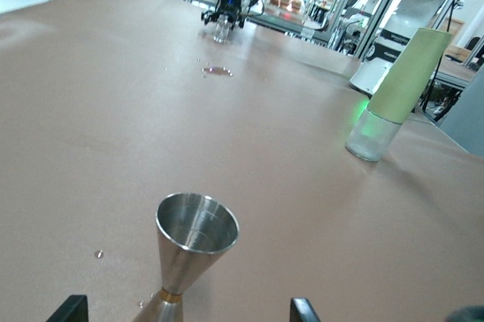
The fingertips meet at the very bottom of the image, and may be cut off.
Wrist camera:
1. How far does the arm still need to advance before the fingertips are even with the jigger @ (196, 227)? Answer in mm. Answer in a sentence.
Depth-wise, along the approach, the jigger lies in front of the fingers by 49 millimetres.
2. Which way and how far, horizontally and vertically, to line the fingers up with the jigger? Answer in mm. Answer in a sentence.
The alignment correction needed for the jigger in the gripper frame is 2 millimetres right and 32 millimetres up.
